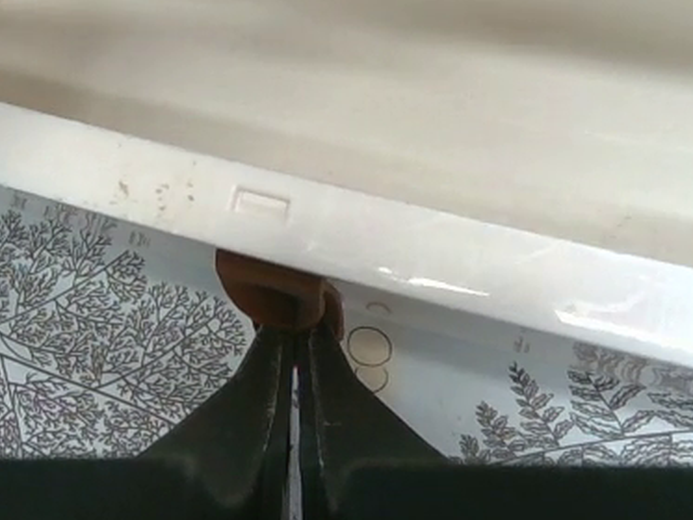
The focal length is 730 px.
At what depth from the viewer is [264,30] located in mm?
199

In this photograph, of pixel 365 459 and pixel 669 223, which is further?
pixel 669 223

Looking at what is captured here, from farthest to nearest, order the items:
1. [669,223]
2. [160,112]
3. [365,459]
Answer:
[160,112]
[669,223]
[365,459]

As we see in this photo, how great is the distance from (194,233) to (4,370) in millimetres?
112

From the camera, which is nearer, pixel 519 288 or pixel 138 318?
pixel 519 288

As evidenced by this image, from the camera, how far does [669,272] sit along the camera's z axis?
0.337ft

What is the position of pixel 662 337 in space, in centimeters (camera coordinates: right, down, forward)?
(4.3, 1.0, 10.1)

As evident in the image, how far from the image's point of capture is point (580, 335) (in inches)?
4.05

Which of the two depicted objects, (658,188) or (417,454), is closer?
(417,454)

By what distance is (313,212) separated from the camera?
0.363 ft

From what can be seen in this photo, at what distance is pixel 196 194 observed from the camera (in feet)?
0.372

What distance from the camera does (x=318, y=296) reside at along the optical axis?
128 mm

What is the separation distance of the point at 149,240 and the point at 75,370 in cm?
4.0

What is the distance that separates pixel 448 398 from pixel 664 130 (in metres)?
0.083

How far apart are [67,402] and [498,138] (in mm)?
131

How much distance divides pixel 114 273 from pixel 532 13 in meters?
0.129

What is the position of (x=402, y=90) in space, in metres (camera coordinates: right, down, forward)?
(0.014, -0.044, 0.191)

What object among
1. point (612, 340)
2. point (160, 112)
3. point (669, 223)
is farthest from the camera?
point (160, 112)

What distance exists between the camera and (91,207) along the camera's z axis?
0.379 ft

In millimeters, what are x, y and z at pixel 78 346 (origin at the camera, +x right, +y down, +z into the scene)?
(-72, 23, 192)

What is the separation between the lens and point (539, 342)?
0.580ft

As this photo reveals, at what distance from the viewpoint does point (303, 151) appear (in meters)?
0.192

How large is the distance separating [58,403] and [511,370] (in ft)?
0.384
